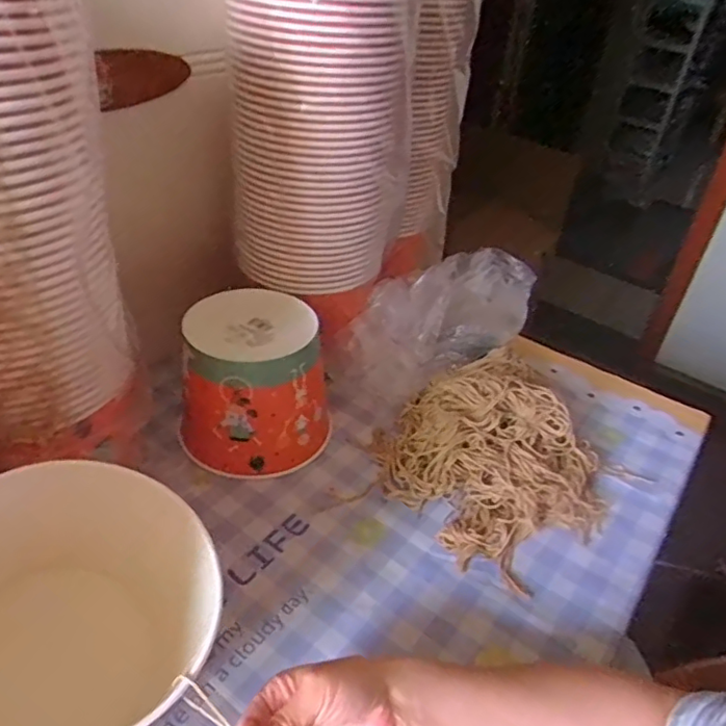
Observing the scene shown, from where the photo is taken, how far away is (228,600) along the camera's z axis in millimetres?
505

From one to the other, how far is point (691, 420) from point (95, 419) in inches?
27.58

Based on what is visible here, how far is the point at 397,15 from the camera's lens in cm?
53.9

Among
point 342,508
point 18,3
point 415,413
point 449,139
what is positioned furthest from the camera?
point 449,139

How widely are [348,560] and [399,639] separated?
3.31 inches

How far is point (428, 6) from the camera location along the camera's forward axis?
25.98 inches

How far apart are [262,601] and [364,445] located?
0.220m

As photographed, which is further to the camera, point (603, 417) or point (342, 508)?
point (603, 417)

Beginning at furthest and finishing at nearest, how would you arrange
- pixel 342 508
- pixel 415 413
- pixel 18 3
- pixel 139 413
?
pixel 415 413
pixel 342 508
pixel 139 413
pixel 18 3

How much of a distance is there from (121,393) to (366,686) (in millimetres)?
303

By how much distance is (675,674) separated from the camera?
877 mm

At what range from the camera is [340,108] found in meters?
0.571

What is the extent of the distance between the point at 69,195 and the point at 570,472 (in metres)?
0.520

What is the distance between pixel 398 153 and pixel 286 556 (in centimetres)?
41.7

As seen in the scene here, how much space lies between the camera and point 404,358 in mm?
711

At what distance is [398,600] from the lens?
0.522m

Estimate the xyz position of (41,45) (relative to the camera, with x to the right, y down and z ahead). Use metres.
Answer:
(-0.174, -0.172, 0.328)

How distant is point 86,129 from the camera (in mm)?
373

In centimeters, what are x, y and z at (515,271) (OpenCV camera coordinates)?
(22.0, -13.1, 87.7)

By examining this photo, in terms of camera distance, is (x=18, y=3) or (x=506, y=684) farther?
(x=506, y=684)

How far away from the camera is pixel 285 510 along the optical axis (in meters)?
0.590

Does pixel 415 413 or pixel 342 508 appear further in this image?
pixel 415 413

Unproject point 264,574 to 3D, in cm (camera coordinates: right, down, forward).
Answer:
(-8.6, 18.5, 53.0)
